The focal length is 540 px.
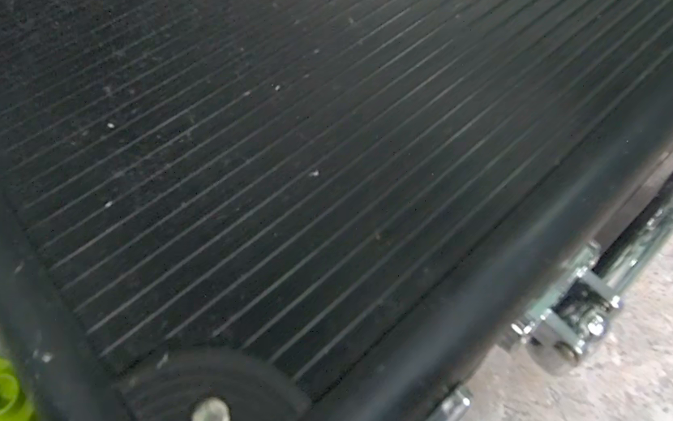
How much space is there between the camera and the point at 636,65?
0.144m

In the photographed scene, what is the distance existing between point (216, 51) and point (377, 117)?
4.3 centimetres

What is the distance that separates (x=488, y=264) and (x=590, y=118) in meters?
0.047

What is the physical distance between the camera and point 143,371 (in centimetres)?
9.8

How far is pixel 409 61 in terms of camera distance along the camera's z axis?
136 mm

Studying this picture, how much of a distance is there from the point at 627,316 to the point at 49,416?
16.5 centimetres

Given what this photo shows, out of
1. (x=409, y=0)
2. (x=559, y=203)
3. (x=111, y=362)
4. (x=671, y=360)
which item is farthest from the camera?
(x=671, y=360)

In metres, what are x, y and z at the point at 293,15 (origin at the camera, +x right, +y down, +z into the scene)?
(-0.012, -0.048, 0.138)

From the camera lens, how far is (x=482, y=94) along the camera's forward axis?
0.439 ft

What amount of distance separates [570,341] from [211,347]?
8.0 centimetres

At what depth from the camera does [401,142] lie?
125 mm

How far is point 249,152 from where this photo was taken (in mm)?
120

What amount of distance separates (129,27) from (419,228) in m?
0.085

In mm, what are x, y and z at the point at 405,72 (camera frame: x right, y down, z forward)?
(17, -33, 134)

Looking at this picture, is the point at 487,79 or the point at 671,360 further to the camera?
the point at 671,360

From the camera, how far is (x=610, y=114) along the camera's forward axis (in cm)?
13.6

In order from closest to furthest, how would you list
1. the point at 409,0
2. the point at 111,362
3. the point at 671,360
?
the point at 111,362
the point at 409,0
the point at 671,360

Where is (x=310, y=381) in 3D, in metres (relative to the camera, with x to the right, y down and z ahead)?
(-0.005, 0.028, 0.101)

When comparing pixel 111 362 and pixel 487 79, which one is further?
pixel 487 79

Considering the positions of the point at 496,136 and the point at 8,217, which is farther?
the point at 496,136

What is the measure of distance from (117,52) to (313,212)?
0.204ft

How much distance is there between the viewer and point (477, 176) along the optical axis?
0.124 metres

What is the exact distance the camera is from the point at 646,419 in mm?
169
